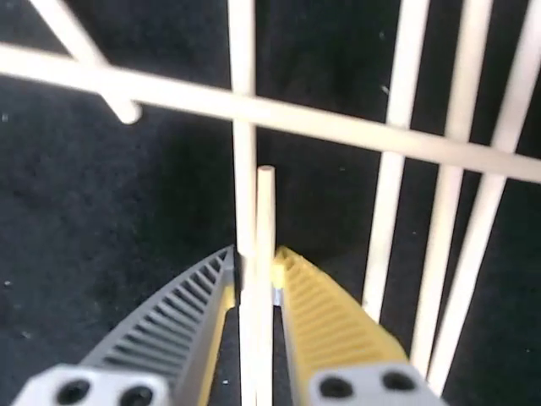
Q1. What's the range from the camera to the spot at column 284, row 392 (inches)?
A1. roughly 6.3 inches

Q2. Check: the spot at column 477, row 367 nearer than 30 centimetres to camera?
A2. yes

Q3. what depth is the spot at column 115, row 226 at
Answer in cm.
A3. roughly 12.7 centimetres

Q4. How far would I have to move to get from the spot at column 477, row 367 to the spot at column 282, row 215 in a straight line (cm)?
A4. roughly 10.1 centimetres

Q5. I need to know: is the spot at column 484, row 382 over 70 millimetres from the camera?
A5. yes

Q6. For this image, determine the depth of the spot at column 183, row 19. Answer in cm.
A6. roughly 9.8 centimetres

